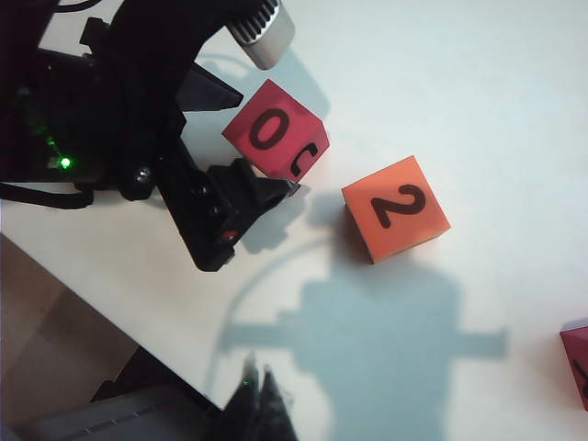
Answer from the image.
Query: Is my end effector aligned on the red block @ (276, 140) inside 0.01 m? Format: JSON
Result: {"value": false}
Query: What distance is the red block @ (276, 140) from the camera at in m? Format: JSON
Result: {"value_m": 0.283}
